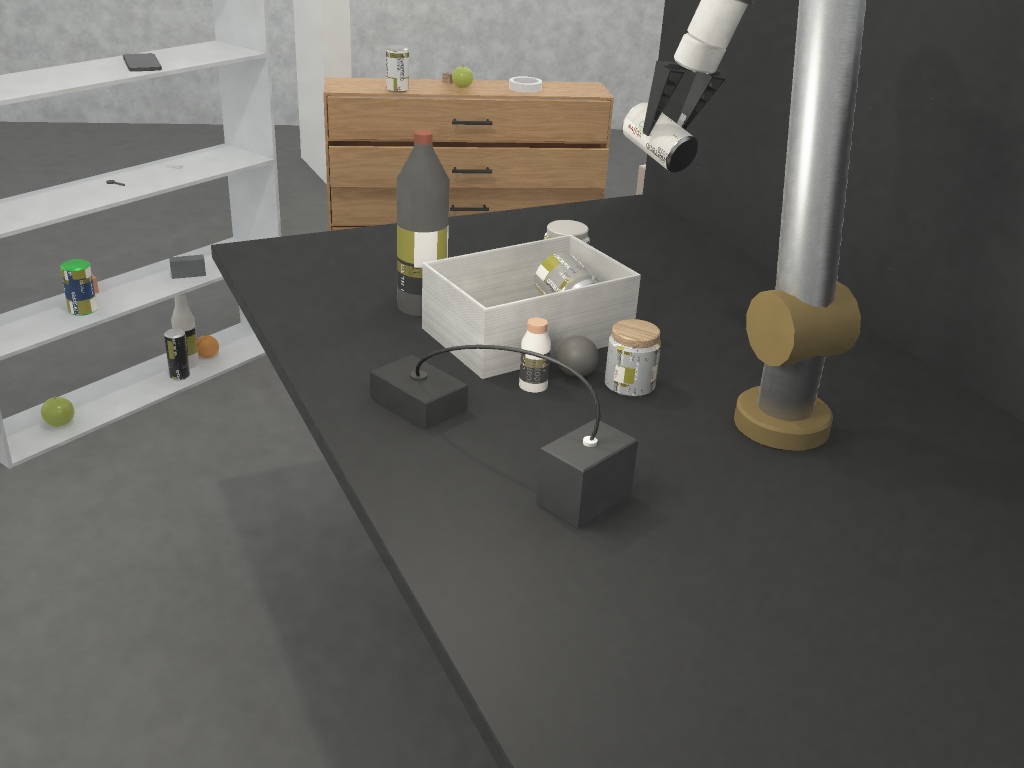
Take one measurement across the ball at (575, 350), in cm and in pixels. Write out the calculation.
True span ≈ 6.2 cm
Edges: (562, 342), (596, 363)
Span in the image = √((596 - 562)² + (363 - 342)²) = 40 px
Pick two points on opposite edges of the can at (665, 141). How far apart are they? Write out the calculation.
True span ≈ 13.4 cm
Edges: (627, 113), (691, 161)
Span in the image = √((691 - 627)² + (161 - 113)²) = 80 px
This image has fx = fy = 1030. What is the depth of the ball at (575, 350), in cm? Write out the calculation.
Distance from the camera = focal length × true span / span in the image = 1030 × 6.2 / 40 = 159.7 cm
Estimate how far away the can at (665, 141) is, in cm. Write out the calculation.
Distance from the camera = focal length × true span / span in the image = 1030 × 13.4 / 80 = 172.5 cm
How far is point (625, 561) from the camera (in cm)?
124.5
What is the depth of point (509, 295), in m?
1.831
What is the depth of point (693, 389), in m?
1.624
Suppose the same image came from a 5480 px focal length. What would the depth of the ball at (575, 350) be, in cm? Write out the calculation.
Distance from the camera = focal length × true span / span in the image = 5480 × 6.2 / 40 = 849.4 cm
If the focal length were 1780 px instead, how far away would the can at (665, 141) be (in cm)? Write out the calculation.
Distance from the camera = focal length × true span / span in the image = 1780 × 13.4 / 80 = 298.1 cm
